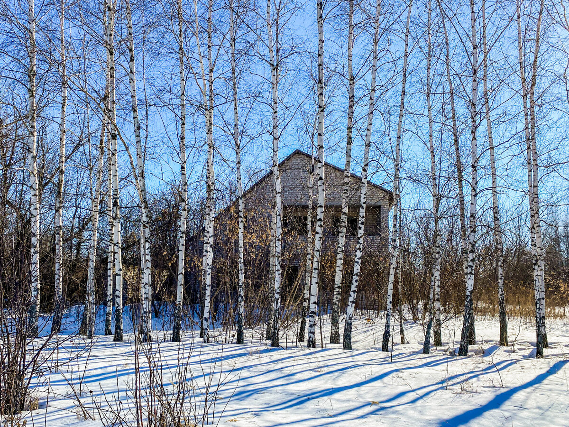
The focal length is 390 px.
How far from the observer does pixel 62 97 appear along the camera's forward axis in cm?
1063

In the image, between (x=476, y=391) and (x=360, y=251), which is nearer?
(x=476, y=391)

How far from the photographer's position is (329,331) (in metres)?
12.8

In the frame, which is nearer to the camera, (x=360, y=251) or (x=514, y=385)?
(x=514, y=385)

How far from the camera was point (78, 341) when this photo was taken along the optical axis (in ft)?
32.4

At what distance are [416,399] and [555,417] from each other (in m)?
1.40

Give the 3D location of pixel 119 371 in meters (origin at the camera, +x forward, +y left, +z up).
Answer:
(5.72, 2.40, -2.30)

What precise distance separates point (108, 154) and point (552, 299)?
23295 mm

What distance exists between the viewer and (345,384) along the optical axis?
17.5ft

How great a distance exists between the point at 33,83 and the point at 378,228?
13.2m

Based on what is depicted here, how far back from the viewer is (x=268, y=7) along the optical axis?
8.90 meters

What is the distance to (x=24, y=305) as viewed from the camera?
3869mm

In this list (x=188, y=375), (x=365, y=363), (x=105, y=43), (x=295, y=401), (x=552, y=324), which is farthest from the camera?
(x=552, y=324)

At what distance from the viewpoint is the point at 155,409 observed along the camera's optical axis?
2.97 metres

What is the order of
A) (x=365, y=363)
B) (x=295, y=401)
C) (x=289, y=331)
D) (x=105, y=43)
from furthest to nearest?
(x=289, y=331) > (x=105, y=43) > (x=365, y=363) > (x=295, y=401)

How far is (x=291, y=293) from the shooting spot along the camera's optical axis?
10.5 m

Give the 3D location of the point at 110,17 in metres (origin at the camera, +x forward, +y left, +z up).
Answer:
(8.27, 3.66, 4.13)

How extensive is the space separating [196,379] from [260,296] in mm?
6678

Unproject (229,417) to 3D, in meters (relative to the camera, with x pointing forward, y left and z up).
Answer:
(3.73, 0.52, -1.93)

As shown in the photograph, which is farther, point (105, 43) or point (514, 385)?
point (105, 43)

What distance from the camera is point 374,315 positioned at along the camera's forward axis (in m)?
17.2

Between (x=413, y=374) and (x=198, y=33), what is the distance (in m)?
8.78

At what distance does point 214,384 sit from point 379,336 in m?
8.50
